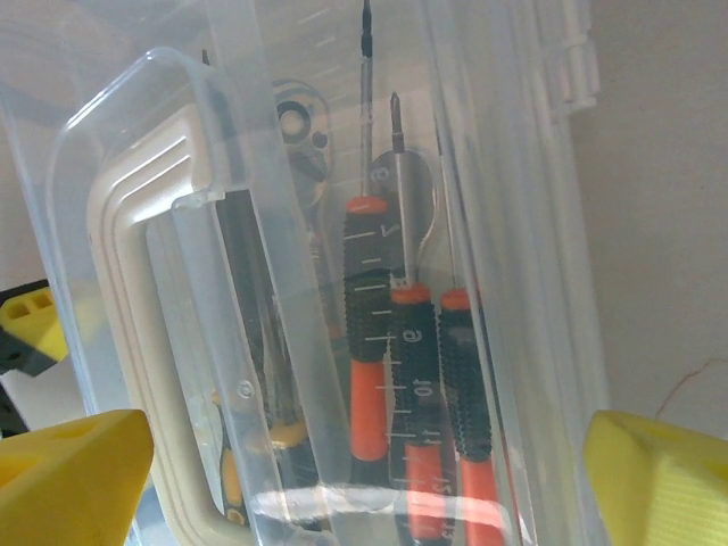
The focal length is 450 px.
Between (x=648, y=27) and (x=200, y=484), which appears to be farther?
(x=648, y=27)

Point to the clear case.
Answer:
[263,286]

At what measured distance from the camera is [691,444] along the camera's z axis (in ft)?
0.24

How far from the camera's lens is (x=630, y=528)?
80 mm

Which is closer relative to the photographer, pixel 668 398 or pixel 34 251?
pixel 668 398

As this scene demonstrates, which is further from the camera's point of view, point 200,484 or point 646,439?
point 200,484

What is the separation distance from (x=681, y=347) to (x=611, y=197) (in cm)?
6.5

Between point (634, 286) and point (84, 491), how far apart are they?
186mm

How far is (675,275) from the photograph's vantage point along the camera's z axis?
0.553ft

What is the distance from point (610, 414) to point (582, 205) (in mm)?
111

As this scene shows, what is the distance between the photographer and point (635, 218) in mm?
170

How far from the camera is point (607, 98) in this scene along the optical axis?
0.546ft

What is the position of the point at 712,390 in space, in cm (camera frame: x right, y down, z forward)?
(13.5, 4.5, 17.0)

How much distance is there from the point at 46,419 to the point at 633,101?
494mm

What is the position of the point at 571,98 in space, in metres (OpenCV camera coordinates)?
(0.081, -0.067, 0.171)

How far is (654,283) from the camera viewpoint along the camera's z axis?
0.17 metres

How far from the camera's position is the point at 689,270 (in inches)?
6.53

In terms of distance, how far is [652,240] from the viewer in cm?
16.9
